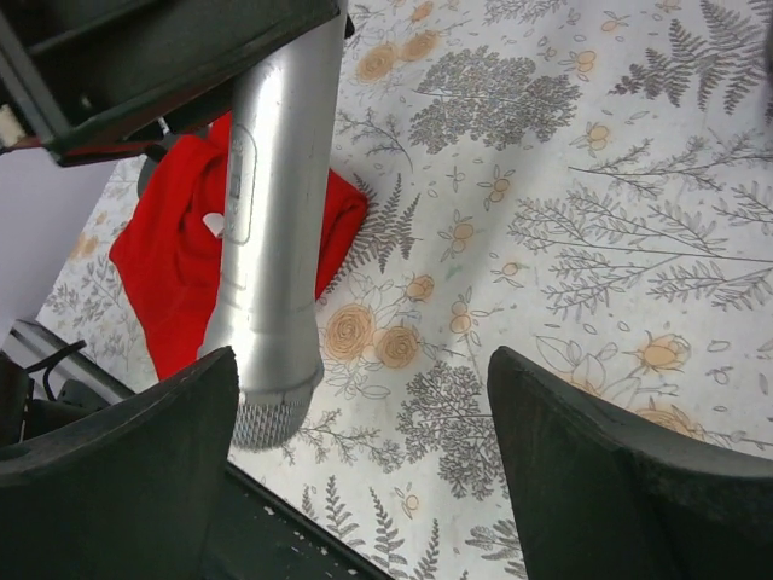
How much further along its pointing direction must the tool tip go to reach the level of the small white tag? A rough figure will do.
Around 0.25m to go.
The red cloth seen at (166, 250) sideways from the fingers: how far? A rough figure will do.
Probably 0.18m to the left.
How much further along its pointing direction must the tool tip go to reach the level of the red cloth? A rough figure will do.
Approx. 0.25m.
